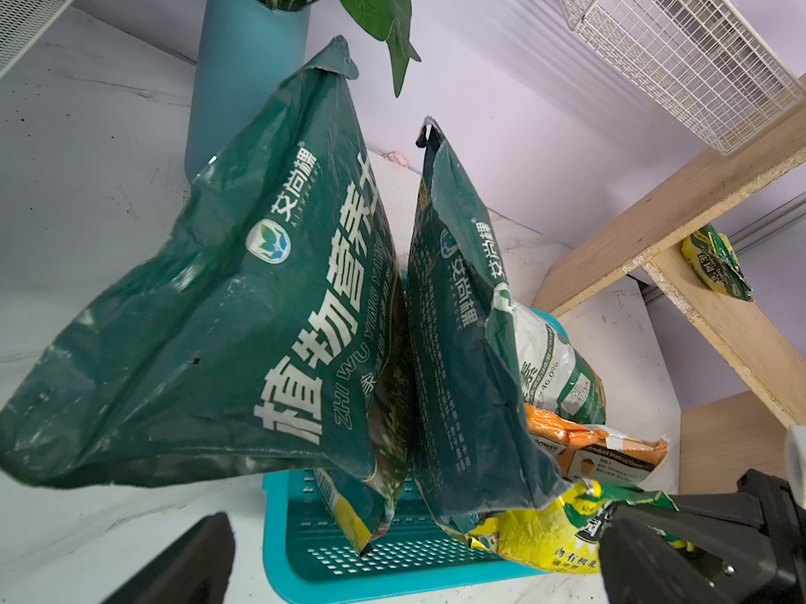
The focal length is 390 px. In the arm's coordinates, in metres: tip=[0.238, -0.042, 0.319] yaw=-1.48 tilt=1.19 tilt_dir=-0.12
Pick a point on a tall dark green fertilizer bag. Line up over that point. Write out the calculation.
Tall dark green fertilizer bag: at (235, 364)
Going straight down, the gripper lands at: (279, 602)
Error right in the image ≈ -0.055 m
Error up in the image ≈ 0.056 m
Image right, in the arm's axes = (cos(yaw), sin(yaw)) = (cos(-1.48), sin(-1.48)) = (0.091, -0.996)
Image up, in the arm's axes = (-sin(yaw), cos(yaw)) = (0.996, 0.091)
Move = error right × image right + error up × image up = -0.055 × (0.091, -0.996) + 0.056 × (0.996, 0.091) = (0.051, 0.060) m
Target = tip + move = (0.238, -0.042) + (0.051, 0.060) = (0.289, 0.018) m
Length of the move = √(0.051² + 0.060²) = 0.079 m
Lined up already (within 0.02 m)? 0.079 ≥ 0.02, so no
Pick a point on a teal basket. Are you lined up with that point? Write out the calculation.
Teal basket: at (315, 569)
Going straight down, the gripper lands at: (279, 602)
Error right in the image ≈ 0.023 m
Error up in the image ≈ 0.019 m
Image right, in the arm's axes = (cos(yaw), sin(yaw)) = (cos(-1.48), sin(-1.48)) = (0.091, -0.996)
Image up, in the arm's axes = (-sin(yaw), cos(yaw)) = (0.996, 0.091)
Move = error right × image right + error up × image up = 0.023 × (0.091, -0.996) + 0.019 × (0.996, 0.091) = (0.021, -0.021) m
Target = tip + move = (0.238, -0.042) + (0.021, -0.021) = (0.259, -0.063) m
Length of the move = √(0.021² + (-0.021)²) = 0.030 m
Lined up (within 0.02 m)? 0.030 ≥ 0.02, so no
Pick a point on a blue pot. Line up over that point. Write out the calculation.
Blue pot: at (254, 38)
Going straight down, the gripper lands at: (279, 602)
Error right in the image ≈ -0.117 m
Error up in the image ≈ 0.327 m
Image right, in the arm's axes = (cos(yaw), sin(yaw)) = (cos(-1.48), sin(-1.48)) = (0.091, -0.996)
Image up, in the arm's axes = (-sin(yaw), cos(yaw)) = (0.996, 0.091)
Move = error right × image right + error up × image up = -0.117 × (0.091, -0.996) + 0.327 × (0.996, 0.091) = (0.315, 0.146) m
Target = tip + move = (0.238, -0.042) + (0.315, 0.146) = (0.553, 0.104) m
Length of the move = √(0.315² + 0.146²) = 0.347 m
Lined up already (within 0.02 m)? 0.347 ≥ 0.02, so no
